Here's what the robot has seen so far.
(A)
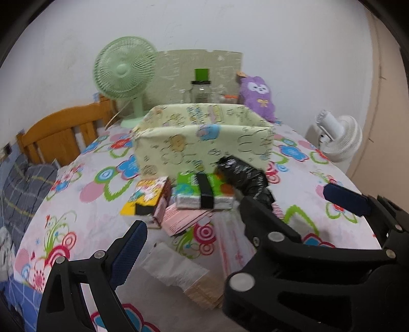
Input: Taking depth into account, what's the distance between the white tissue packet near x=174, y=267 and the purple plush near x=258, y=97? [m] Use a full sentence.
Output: The vector from the white tissue packet near x=174, y=267 to the purple plush near x=258, y=97 has a length of 0.602 metres.
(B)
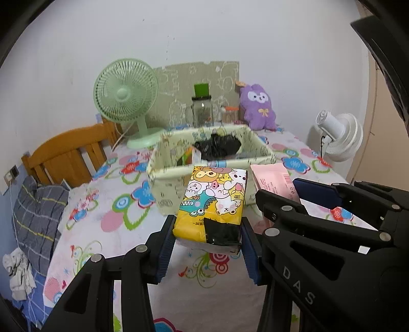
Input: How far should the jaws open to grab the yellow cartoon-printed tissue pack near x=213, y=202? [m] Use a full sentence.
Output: Side to side, the width of the yellow cartoon-printed tissue pack near x=213, y=202 is about 0.045 metres.
